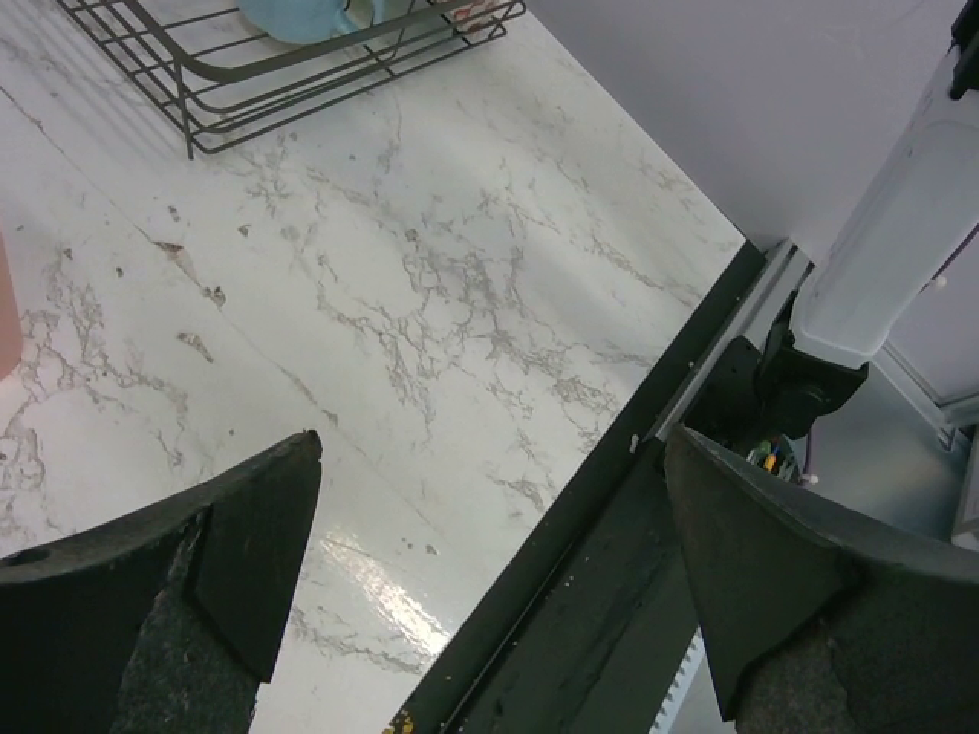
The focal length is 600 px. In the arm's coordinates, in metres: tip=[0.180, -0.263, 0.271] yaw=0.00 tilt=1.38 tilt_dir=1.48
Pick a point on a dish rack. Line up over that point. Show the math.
Dish rack: at (222, 80)
Spot straight below the gripper: (316, 584)
Error right in the picture ≈ -0.108 m
Error up in the picture ≈ 0.255 m
Picture right, in the arm's axes = (cos(yaw), sin(yaw)) = (cos(0.00), sin(0.00)) = (1.000, 0.000)
Picture up, in the arm's axes = (-sin(yaw), cos(yaw)) = (0.000, 1.000)
Move = error right × picture right + error up × picture up = -0.108 × (1.000, 0.000) + 0.255 × (0.000, 1.000) = (-0.108, 0.255) m
New position = tip + move = (0.180, -0.263) + (-0.108, 0.255) = (0.072, -0.008) m
Distance to move = √((-0.108)² + 0.255²) = 0.277 m
Already lined up (within 0.02 m)? 0.277 ≥ 0.02, so no
